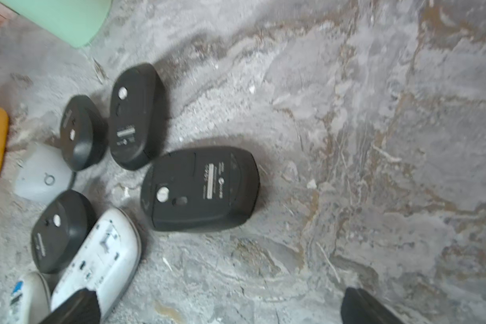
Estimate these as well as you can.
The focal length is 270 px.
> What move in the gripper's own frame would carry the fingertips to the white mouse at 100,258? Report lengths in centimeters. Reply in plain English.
Using the gripper's own axes, the move from the fingertips to the white mouse at 100,258 is 10.6 cm to the left, 9.0 cm down and 10.2 cm forward.
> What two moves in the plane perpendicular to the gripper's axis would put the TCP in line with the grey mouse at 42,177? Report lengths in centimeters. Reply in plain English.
The in-plane displacement from the gripper axis to the grey mouse at 42,177 amounts to 20.6 cm to the left and 7.2 cm down.
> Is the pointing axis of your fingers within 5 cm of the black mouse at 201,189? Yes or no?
Yes
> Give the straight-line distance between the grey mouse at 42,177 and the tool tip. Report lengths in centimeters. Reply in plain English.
From the fingertips, the distance to the grey mouse at 42,177 comes to 29.1 cm.
